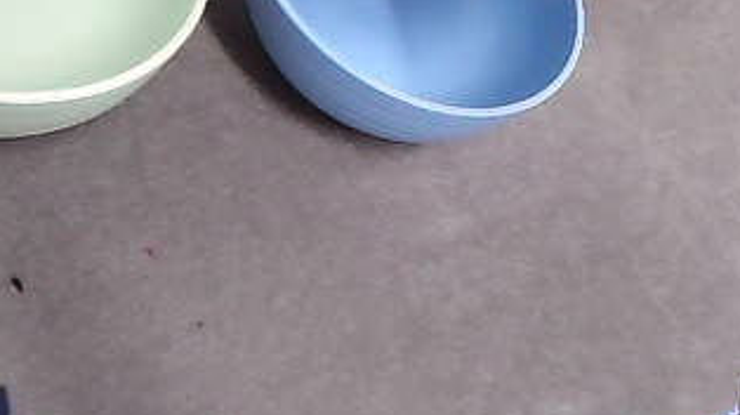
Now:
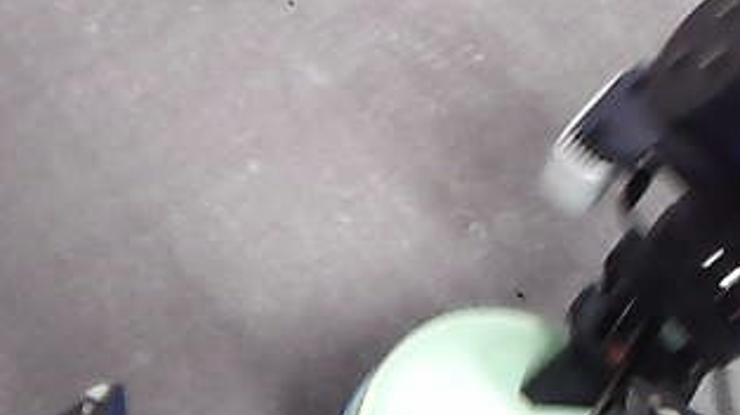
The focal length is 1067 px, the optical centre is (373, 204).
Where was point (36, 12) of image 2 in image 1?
out of view
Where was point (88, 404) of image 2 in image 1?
on the gripper
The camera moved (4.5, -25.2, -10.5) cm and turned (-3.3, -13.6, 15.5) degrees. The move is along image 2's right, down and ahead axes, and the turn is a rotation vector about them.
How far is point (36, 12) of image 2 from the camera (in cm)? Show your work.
In image 1: out of view, so can't triangulate
Depth by eye ≈ 66.5 cm
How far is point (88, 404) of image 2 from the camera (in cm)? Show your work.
In image 1: it moves with the camera, so can't triangulate
Depth by eye ≈ 12.4 cm
